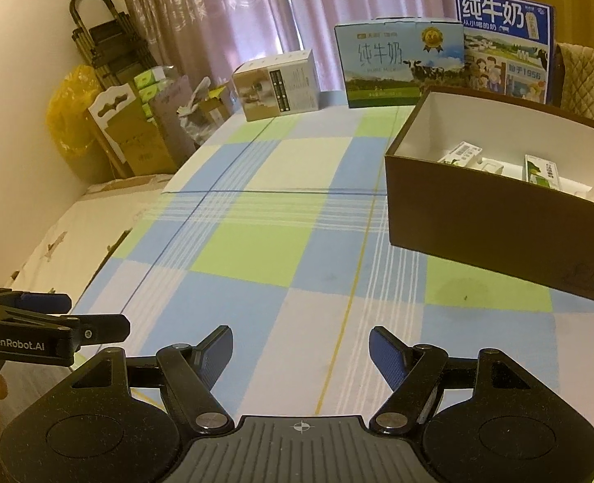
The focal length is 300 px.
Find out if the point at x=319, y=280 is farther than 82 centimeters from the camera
no
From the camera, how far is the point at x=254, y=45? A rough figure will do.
about 147 centimeters
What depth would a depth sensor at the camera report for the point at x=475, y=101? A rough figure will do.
about 37 centimeters
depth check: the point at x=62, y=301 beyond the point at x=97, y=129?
no
